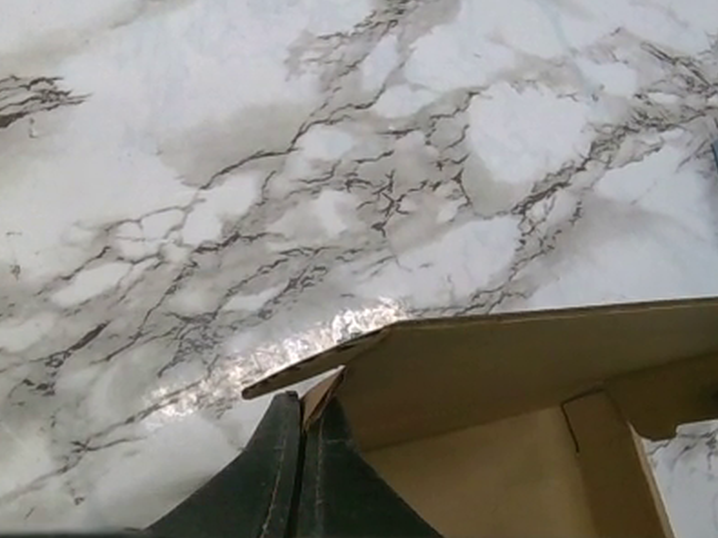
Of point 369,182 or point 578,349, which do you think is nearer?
point 578,349

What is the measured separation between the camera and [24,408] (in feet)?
0.627

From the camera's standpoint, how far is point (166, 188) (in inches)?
8.97

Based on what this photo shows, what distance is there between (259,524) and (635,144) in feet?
0.945

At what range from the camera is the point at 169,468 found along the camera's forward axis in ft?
0.661

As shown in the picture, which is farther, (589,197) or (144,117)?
(589,197)

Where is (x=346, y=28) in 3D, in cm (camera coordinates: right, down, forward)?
(-0.5, -9.1, 27.6)

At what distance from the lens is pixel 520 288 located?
0.890 ft

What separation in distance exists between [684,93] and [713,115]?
0.062 feet

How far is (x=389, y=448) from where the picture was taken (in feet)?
0.714

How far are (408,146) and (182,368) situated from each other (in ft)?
0.392

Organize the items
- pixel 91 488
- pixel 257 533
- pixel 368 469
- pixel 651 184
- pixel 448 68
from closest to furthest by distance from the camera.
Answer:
pixel 257 533, pixel 368 469, pixel 91 488, pixel 448 68, pixel 651 184

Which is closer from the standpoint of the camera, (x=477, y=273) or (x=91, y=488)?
(x=91, y=488)

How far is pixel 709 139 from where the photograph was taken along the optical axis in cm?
34.3

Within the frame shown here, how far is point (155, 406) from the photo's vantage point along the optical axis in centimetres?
20.5

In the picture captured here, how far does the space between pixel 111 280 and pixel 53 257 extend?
0.70 inches

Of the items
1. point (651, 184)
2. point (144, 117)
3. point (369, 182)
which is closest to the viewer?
point (144, 117)

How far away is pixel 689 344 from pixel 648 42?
0.218 meters

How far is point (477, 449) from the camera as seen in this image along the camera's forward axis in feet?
0.742

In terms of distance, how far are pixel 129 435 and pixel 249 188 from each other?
89 millimetres

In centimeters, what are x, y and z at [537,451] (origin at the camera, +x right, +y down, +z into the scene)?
(5.8, 6.0, 22.9)

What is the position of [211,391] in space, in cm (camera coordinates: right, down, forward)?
(-4.5, 3.7, 21.3)

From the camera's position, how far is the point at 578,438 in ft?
0.762
